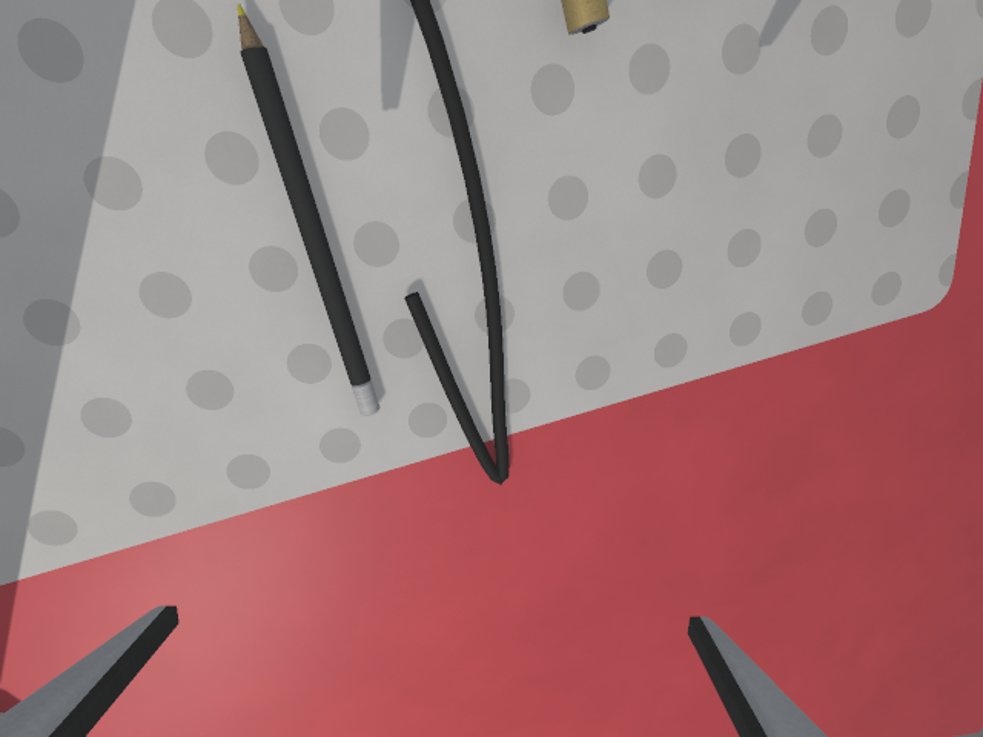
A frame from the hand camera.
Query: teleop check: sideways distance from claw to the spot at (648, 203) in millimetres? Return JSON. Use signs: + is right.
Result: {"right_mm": 76}
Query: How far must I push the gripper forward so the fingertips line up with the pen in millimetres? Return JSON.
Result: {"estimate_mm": 91}
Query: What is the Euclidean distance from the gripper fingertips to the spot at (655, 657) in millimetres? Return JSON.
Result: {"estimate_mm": 257}
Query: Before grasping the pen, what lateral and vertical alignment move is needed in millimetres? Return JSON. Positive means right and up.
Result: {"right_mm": -51, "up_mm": 86}
